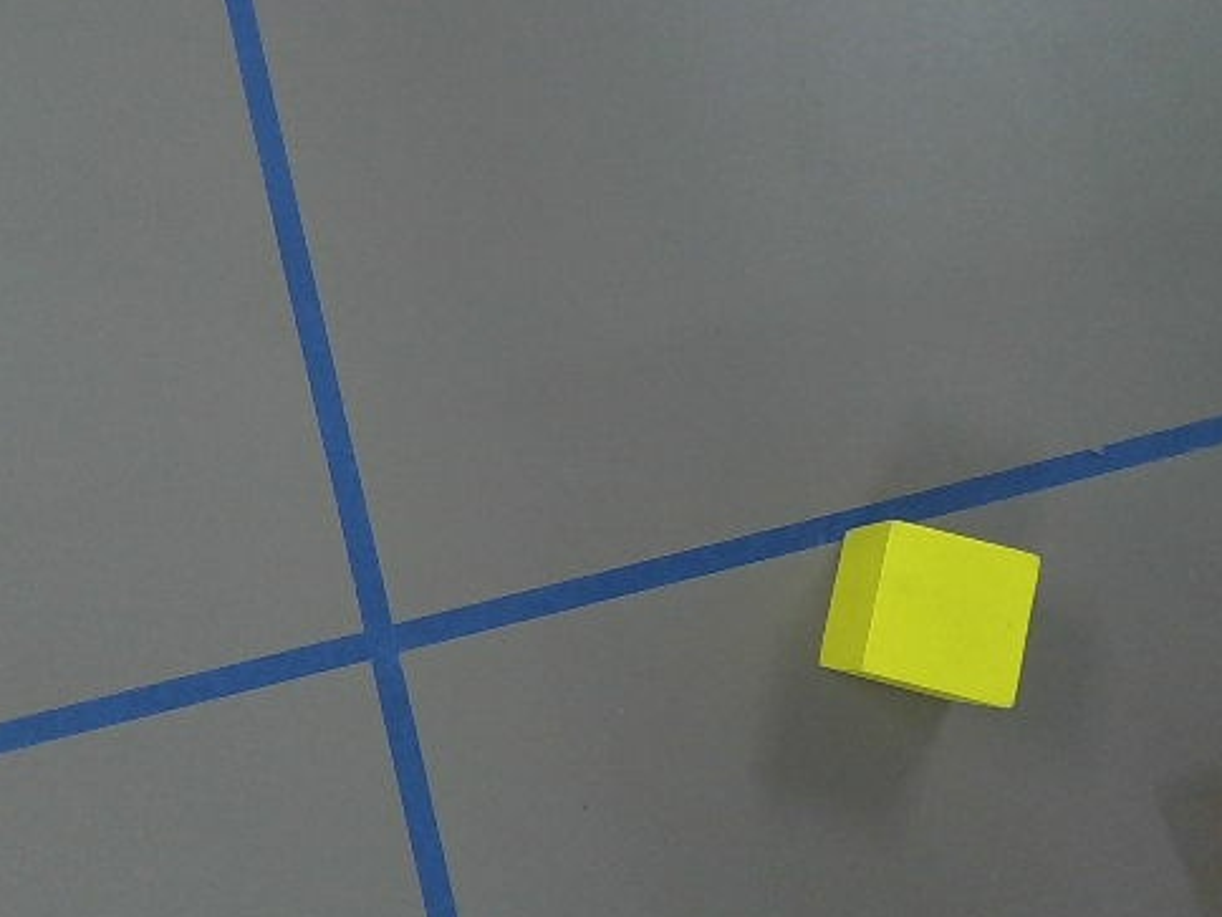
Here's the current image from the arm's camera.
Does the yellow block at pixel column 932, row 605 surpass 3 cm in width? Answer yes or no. Yes.
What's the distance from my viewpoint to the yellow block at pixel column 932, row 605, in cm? 36.7
